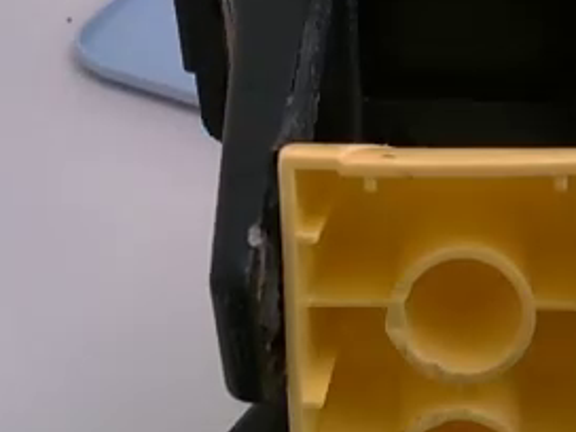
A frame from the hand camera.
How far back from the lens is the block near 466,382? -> 7.5 cm.
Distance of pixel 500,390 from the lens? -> 7.8 cm.
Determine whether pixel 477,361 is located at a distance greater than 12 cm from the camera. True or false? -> False.
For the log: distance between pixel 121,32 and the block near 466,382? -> 52.8 cm.
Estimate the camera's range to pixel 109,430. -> 35.4 cm.
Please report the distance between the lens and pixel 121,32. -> 57.0 cm.
